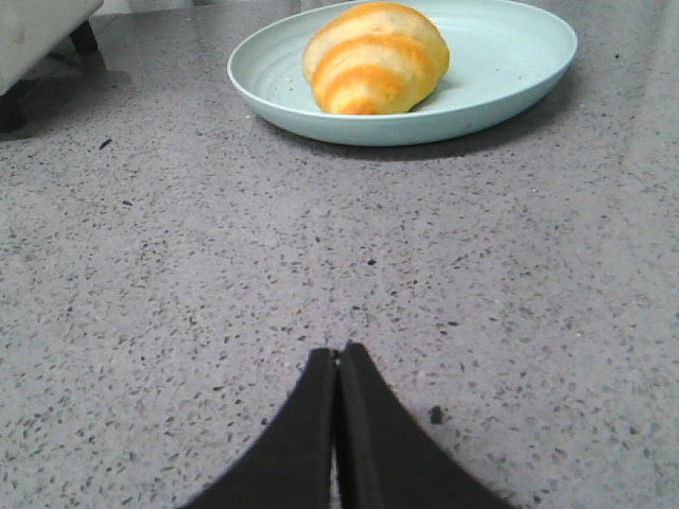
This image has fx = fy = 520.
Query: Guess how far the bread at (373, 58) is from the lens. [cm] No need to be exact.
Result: It's about 26 centimetres away.
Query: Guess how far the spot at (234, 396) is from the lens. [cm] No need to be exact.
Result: It's about 16 centimetres away.
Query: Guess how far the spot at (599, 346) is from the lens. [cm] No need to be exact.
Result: It's about 16 centimetres away.
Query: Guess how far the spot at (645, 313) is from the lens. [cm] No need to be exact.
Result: It's about 17 centimetres away.
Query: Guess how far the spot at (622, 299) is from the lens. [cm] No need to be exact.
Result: It's about 17 centimetres away.
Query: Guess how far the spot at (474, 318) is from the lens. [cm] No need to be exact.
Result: It's about 17 centimetres away.
